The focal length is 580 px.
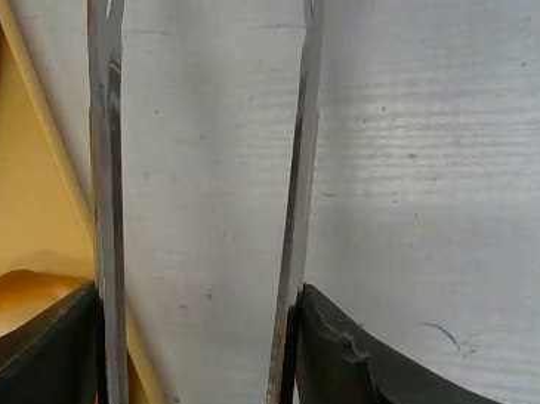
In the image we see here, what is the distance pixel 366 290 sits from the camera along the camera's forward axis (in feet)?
0.640

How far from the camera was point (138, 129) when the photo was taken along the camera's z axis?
212mm

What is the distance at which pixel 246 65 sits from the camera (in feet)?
0.669

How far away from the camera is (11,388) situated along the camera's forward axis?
0.265 feet

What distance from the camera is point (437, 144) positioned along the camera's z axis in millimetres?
191

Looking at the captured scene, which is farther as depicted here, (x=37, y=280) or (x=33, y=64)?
(x=33, y=64)

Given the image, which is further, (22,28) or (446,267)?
(22,28)

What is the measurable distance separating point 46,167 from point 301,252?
4.01 inches

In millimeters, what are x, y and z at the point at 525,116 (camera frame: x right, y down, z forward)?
(79, -26, 186)

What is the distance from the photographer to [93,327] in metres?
0.132

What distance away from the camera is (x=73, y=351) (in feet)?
0.370

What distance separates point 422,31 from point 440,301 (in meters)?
0.087

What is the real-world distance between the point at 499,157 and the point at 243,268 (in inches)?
3.56

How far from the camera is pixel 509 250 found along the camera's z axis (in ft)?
0.612

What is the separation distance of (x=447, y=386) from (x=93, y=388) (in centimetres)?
8.3

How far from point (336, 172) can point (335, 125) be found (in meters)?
0.016

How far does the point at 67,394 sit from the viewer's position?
109mm

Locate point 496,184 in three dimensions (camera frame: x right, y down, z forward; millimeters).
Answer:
(71, -5, 187)

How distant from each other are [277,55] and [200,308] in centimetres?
9.3

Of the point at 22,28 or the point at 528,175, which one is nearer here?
the point at 528,175

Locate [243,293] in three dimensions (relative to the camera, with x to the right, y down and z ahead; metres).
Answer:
(-0.010, 0.033, 0.204)
